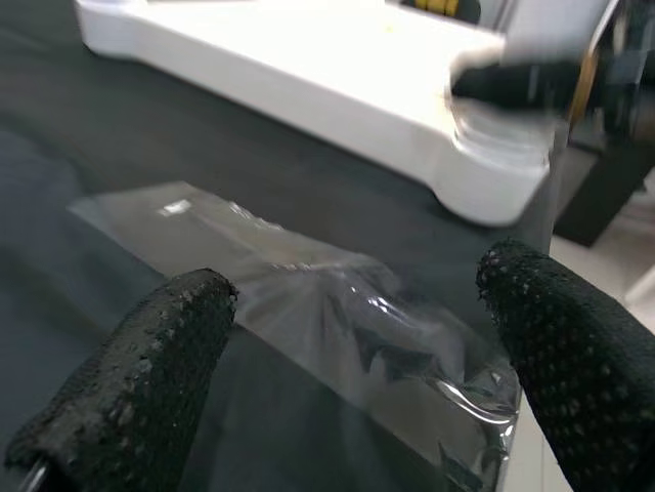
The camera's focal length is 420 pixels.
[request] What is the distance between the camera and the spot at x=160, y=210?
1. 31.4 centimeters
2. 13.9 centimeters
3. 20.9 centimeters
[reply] 3
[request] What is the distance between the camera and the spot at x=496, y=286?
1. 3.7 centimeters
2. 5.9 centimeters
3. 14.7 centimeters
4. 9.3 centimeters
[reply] 4
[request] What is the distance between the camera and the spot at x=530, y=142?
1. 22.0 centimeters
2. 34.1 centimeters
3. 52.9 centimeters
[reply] 1
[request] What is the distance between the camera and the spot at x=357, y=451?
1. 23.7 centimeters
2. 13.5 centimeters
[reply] 2
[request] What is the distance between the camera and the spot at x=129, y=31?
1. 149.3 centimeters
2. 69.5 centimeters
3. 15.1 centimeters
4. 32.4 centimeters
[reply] 4
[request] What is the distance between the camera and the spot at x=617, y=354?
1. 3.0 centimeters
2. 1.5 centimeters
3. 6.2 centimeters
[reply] 3
